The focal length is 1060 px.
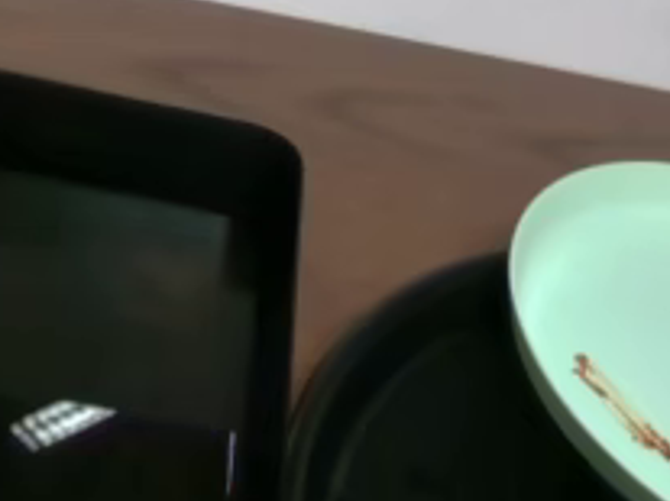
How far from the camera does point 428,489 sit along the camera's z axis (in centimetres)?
33.0

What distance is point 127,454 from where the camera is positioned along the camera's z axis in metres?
0.309

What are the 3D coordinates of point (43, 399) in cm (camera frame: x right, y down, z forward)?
(-9.0, 4.6, 31.8)

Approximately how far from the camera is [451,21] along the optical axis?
605 millimetres

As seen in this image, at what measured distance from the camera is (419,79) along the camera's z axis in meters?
0.574

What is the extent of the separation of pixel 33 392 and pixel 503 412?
15.7cm

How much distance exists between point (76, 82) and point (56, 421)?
22.0 centimetres

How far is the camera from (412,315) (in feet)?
1.242

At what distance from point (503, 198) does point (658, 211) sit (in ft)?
0.255

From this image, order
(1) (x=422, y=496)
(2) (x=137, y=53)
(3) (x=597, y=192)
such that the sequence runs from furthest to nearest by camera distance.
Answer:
(2) (x=137, y=53) > (3) (x=597, y=192) > (1) (x=422, y=496)

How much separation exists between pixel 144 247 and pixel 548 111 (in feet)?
0.904

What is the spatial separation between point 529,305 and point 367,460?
0.088 m

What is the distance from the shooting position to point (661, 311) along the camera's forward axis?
0.408 m

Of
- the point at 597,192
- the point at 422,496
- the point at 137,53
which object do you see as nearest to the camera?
the point at 422,496

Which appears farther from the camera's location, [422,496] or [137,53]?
[137,53]

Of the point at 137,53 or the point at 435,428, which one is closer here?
the point at 435,428

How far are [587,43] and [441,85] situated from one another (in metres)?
0.101

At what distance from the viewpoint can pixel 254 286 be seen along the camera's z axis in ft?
1.270

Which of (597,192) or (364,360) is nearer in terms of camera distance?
(364,360)

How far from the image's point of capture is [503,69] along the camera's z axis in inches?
24.09

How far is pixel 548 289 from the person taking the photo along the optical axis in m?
0.395

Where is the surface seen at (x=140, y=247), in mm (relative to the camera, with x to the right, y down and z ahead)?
(-74, -1, 391)

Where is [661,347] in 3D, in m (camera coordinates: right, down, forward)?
(0.116, 0.034, 0.396)
